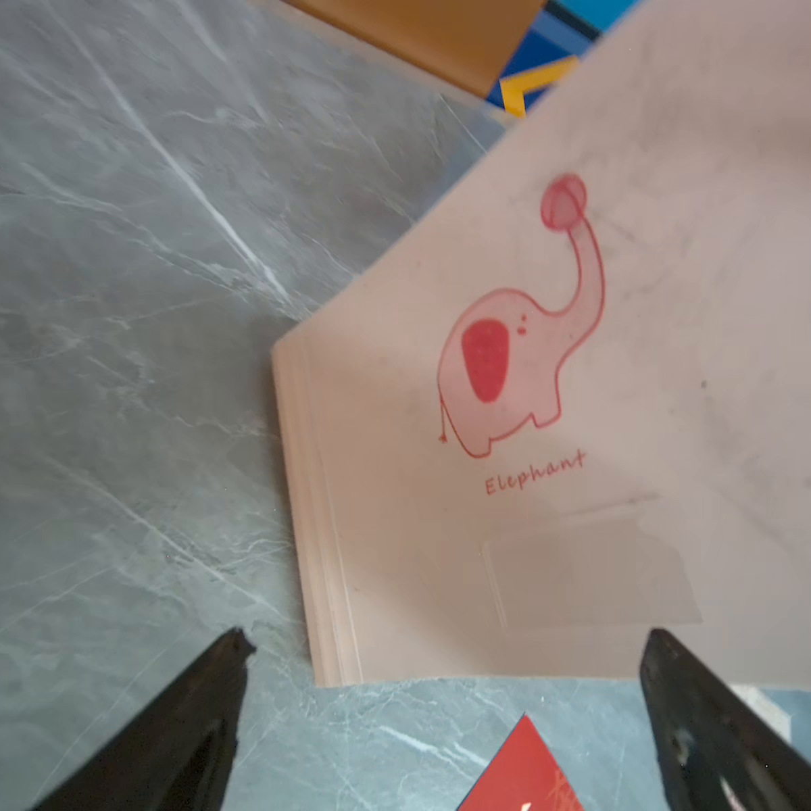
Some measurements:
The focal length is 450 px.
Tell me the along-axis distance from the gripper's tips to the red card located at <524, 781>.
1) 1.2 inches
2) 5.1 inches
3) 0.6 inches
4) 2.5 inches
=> 4
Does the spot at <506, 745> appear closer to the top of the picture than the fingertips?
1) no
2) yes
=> 1
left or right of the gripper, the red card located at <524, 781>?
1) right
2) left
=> 1
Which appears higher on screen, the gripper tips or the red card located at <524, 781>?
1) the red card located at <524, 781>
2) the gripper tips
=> 2
